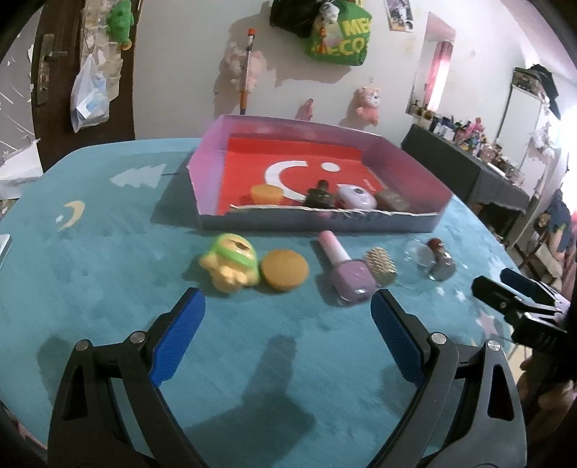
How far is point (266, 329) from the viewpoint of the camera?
14.8 cm

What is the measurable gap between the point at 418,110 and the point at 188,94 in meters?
1.52

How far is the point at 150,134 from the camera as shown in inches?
43.27

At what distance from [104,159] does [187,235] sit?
314mm

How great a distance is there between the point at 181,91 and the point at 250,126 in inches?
40.18

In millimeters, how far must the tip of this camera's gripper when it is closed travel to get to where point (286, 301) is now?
44

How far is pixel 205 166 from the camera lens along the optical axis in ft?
0.78

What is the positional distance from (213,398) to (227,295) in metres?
0.08

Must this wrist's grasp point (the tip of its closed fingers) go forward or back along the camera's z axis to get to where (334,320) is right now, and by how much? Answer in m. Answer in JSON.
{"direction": "forward", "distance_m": 0.030}

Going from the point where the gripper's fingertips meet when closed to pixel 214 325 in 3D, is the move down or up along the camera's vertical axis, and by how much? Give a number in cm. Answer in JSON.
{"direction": "down", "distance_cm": 3.4}

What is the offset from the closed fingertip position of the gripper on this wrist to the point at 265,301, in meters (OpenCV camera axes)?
(-0.016, 0.020, 0.035)

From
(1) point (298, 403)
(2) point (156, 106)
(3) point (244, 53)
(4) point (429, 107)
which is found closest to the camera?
(1) point (298, 403)

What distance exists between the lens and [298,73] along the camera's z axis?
40.20 inches

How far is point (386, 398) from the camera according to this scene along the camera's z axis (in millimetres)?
111

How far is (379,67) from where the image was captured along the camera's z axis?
1012 mm

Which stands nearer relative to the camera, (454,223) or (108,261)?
(108,261)

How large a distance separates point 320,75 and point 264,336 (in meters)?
1.33

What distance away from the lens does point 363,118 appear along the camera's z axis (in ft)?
3.82

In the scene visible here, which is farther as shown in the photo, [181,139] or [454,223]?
[181,139]

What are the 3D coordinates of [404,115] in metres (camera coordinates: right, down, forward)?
(0.822, -0.797, 1.248)

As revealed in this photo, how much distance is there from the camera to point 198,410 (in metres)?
0.09

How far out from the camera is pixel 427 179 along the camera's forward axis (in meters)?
0.28

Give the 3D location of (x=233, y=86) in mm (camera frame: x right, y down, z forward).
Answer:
(-296, -793, 1026)

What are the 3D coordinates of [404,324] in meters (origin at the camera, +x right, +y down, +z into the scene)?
(0.048, 0.039, 0.076)

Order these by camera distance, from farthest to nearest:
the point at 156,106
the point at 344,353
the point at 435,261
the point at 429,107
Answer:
the point at 429,107 → the point at 156,106 → the point at 435,261 → the point at 344,353

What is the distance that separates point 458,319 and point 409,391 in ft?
0.34

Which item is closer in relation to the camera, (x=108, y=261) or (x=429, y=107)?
(x=108, y=261)
